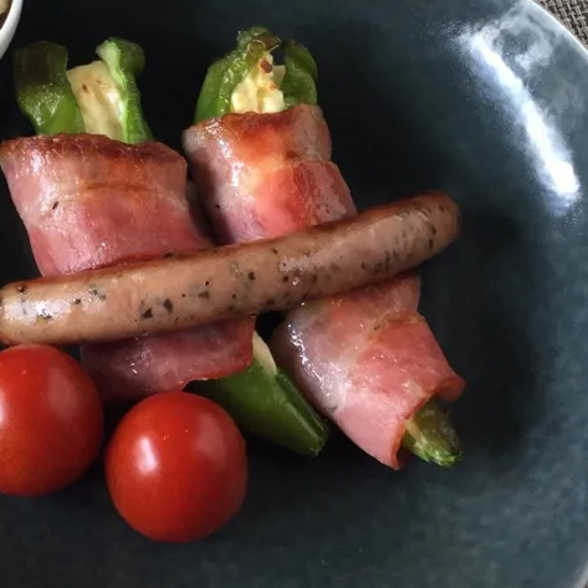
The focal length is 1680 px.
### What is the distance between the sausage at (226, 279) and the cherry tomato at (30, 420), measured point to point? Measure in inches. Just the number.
2.0

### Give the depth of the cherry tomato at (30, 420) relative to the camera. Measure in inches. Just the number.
14.1

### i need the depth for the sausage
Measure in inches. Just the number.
14.3

